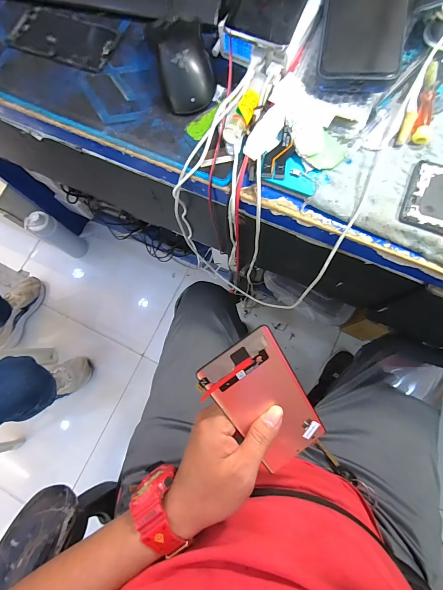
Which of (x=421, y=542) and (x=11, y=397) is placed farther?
(x=11, y=397)

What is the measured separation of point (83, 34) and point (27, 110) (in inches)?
4.85

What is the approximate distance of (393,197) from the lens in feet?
1.02

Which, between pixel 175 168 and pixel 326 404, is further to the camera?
pixel 326 404

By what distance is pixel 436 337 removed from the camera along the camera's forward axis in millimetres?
491

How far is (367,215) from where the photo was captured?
1.009 ft

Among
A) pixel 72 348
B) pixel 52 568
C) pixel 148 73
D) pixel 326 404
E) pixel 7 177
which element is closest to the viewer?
pixel 52 568

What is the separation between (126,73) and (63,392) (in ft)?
3.24

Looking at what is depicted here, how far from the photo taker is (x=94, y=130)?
14.35 inches

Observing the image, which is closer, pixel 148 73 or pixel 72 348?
pixel 148 73

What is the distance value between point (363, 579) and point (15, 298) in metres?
1.24

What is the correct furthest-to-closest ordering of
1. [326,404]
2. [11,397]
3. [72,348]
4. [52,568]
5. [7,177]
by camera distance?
[72,348] → [7,177] → [11,397] → [326,404] → [52,568]

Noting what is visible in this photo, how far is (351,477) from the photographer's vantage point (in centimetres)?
43.3

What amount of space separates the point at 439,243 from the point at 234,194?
0.705 feet

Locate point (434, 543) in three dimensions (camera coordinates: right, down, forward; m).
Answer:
(0.297, 0.347, 0.415)

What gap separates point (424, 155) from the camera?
32.0 centimetres

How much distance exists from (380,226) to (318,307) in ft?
1.53

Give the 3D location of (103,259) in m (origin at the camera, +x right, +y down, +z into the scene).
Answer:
(-0.477, -0.142, 1.199)

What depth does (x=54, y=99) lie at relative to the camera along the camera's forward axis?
0.37 m

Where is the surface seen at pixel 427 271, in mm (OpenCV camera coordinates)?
(215, -25, 311)

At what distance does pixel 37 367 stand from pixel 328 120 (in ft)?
2.42

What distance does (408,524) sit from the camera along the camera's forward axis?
40.6cm

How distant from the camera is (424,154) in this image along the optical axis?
1.049 feet
